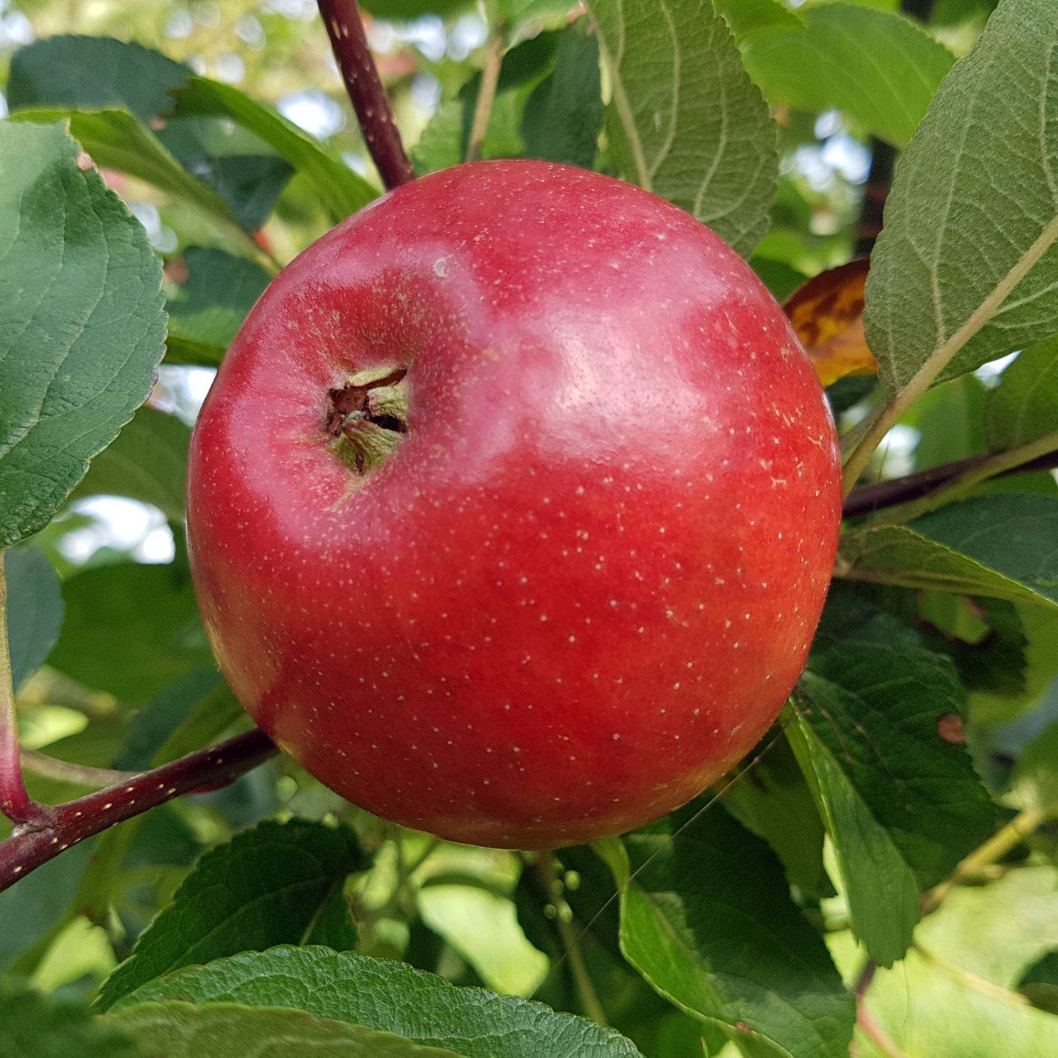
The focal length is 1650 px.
Operator: Can the hand, opened 10 centimeters, get around the red apple?
(A) No
(B) Yes
Robot: B
Operator: What's the camera depth reading for the red apple?
(A) 18 centimeters
(B) 30 centimeters
Robot: A
